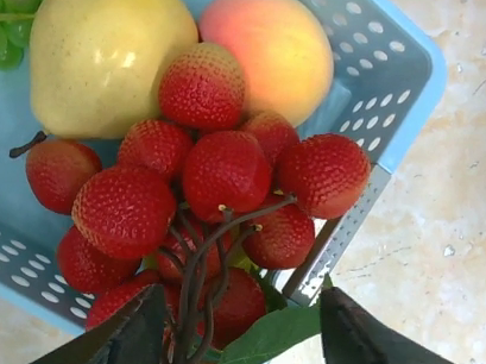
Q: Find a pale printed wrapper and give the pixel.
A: This photo doesn't show any pale printed wrapper.
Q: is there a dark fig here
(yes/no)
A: No
